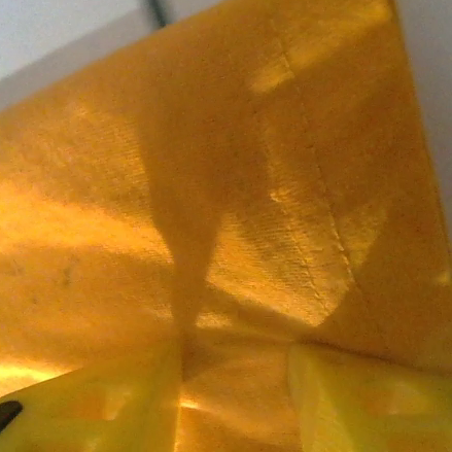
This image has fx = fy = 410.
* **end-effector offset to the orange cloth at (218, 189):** 0.004 m to the left, 0.041 m up and 0.004 m forward
